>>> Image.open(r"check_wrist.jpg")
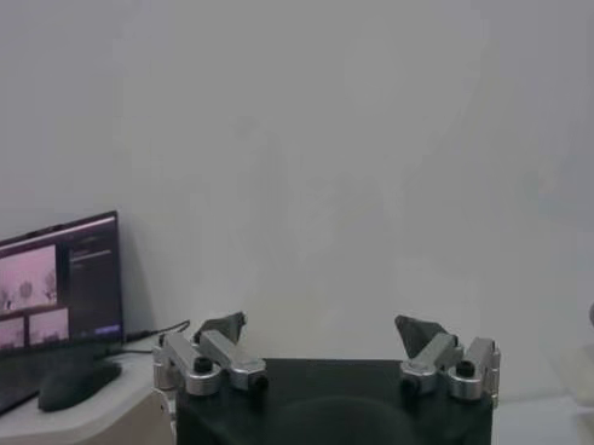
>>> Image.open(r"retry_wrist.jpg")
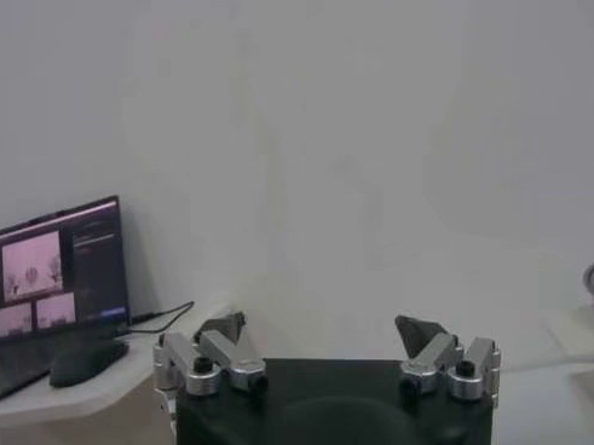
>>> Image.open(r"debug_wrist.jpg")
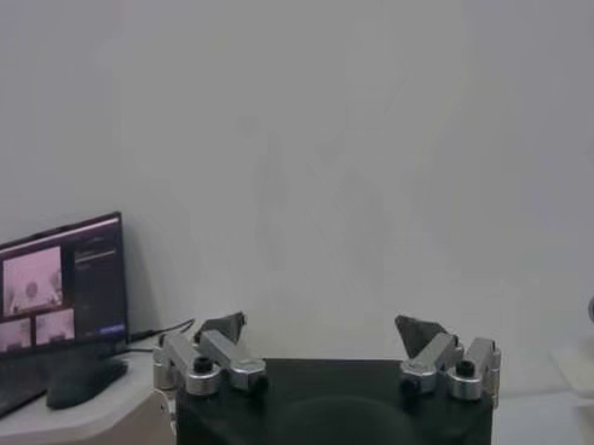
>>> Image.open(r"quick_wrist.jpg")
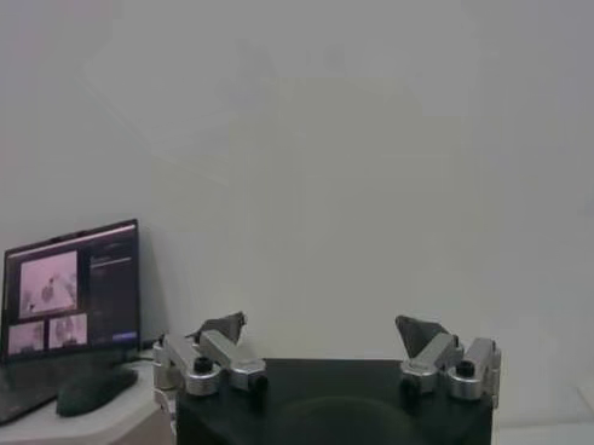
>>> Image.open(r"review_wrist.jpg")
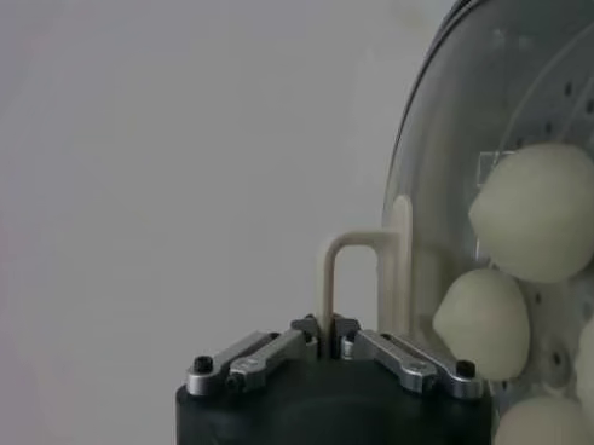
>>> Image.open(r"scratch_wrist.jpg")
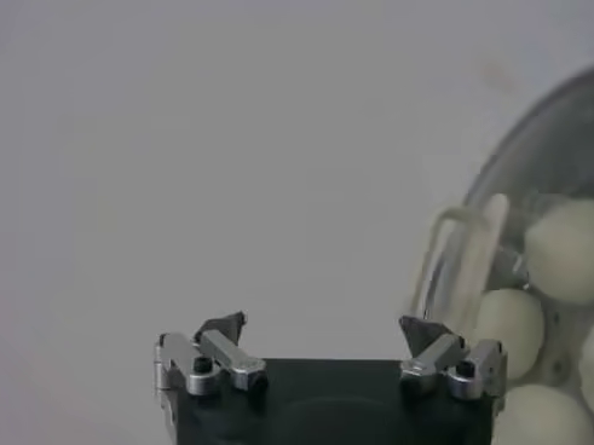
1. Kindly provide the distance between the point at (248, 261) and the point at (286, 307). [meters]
~0.091m.
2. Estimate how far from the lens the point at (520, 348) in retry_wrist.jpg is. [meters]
~0.632m.
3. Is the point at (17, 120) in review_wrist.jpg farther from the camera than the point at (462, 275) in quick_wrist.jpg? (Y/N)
N.
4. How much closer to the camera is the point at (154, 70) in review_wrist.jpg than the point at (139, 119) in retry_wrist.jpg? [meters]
0.242m.
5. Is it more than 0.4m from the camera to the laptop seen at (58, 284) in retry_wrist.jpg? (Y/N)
Y.
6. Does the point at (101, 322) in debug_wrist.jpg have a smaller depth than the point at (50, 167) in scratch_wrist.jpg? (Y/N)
N.
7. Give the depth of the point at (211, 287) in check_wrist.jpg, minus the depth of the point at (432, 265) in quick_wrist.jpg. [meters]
0.105m.
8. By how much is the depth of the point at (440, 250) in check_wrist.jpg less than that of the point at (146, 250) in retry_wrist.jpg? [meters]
0.153m.
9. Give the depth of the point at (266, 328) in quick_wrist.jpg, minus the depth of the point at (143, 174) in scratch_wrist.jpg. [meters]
0.103m.
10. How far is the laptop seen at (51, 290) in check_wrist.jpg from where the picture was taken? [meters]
~0.790m.
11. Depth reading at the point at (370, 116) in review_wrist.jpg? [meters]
~0.531m.
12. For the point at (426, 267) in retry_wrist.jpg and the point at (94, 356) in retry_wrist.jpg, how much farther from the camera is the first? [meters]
~0.140m.
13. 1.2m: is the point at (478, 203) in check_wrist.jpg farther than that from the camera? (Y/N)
N.
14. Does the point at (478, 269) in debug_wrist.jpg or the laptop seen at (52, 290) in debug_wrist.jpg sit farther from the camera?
The laptop seen at (52, 290) in debug_wrist.jpg.
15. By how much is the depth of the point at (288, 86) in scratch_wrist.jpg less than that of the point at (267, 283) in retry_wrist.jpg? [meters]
0.110m.
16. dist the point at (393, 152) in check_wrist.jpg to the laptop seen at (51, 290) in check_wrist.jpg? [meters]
~0.702m.
